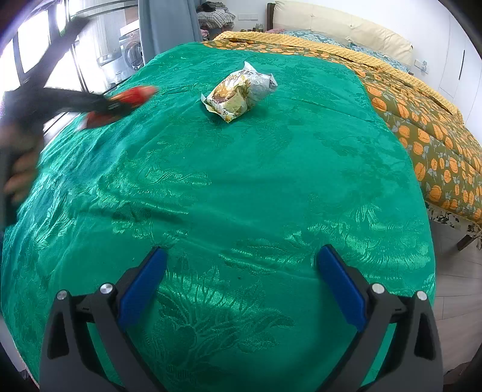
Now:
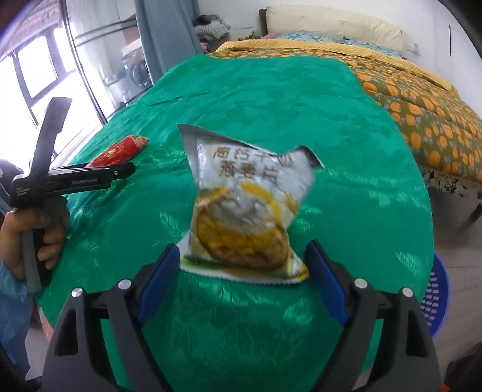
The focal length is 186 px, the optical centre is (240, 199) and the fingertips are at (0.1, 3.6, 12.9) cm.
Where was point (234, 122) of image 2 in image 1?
[210, 138]
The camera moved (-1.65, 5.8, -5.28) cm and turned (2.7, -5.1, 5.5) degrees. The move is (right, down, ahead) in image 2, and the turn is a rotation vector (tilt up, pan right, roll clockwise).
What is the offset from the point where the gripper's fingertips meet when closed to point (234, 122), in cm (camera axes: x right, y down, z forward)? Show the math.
Match in image 1: (210, 138)
Lens distortion: too large to triangulate
Depth ~ 23.6 cm
Right of the camera ~ -0.8 cm
Down from the camera ~ -10.4 cm
Offset = (right, down, depth) - fingertips = (-0.8, -10.4, 23.6) - (0.1, 3.6, 12.9) = (-0.9, -14.0, 10.7) cm
If I closed now, would that point be between the fingertips? no
